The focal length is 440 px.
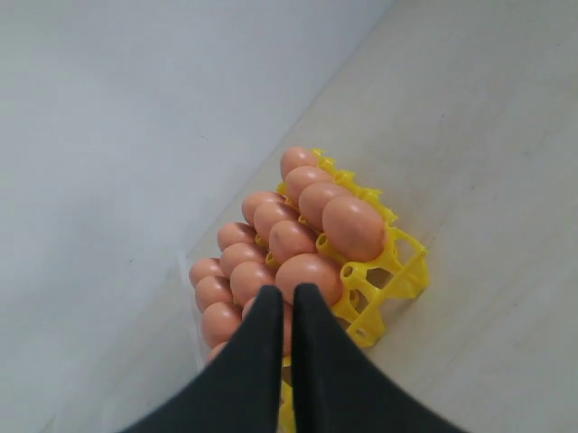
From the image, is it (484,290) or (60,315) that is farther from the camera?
(60,315)

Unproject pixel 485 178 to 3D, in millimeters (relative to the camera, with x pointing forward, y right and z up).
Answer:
(332, 146, 14)

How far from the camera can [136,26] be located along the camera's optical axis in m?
0.568

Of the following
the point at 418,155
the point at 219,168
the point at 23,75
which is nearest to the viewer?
the point at 418,155

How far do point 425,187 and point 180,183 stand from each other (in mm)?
402

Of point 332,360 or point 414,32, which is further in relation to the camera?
point 414,32

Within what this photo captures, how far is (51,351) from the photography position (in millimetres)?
708

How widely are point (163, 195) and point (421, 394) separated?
493mm

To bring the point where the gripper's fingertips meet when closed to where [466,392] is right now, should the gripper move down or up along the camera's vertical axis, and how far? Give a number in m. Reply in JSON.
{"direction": "down", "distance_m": 0.077}

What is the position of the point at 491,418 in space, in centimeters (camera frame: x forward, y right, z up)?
(23.2, 10.5, -11.4)

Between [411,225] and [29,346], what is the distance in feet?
2.082

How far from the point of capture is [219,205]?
69.8 centimetres

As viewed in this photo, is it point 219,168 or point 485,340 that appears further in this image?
point 219,168

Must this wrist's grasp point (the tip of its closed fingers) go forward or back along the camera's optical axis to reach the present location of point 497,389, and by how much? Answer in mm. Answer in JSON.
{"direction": "forward", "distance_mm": 118}

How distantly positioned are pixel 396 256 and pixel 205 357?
0.850 ft

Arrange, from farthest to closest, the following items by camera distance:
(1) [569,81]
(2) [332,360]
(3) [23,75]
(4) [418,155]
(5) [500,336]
(3) [23,75] > (4) [418,155] > (1) [569,81] > (5) [500,336] > (2) [332,360]

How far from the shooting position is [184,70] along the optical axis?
60.7 centimetres

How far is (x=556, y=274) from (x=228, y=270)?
26.5 centimetres

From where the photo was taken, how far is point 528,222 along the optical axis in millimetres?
282

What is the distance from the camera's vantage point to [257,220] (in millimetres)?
417

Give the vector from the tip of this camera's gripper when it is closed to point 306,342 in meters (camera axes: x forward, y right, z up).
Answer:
(-0.033, 0.004, 0.004)

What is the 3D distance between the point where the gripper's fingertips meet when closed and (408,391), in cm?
19.4

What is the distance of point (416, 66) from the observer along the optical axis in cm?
51.0

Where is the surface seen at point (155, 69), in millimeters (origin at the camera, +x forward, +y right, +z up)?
(595, -176, 171)

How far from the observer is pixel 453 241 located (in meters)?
0.319

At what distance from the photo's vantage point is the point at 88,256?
667mm

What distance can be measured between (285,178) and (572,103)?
0.819 ft
